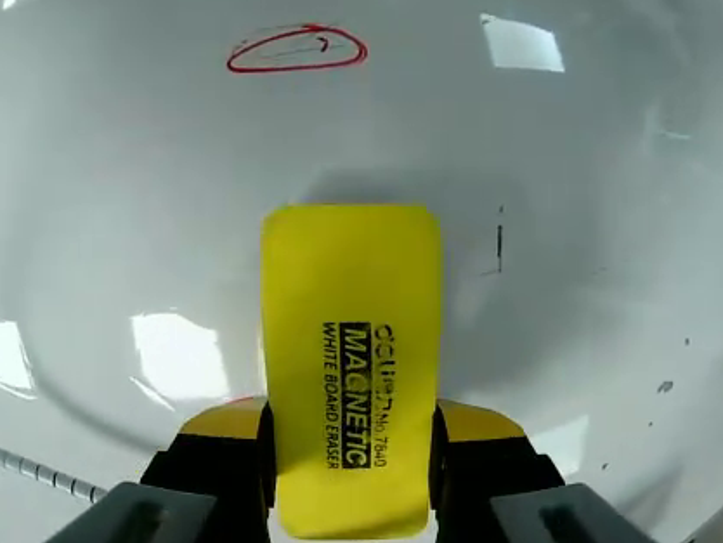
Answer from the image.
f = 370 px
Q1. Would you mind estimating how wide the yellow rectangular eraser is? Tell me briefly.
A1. Close to 1.7 inches.

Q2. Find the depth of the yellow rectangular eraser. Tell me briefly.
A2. 3.6 inches or so.

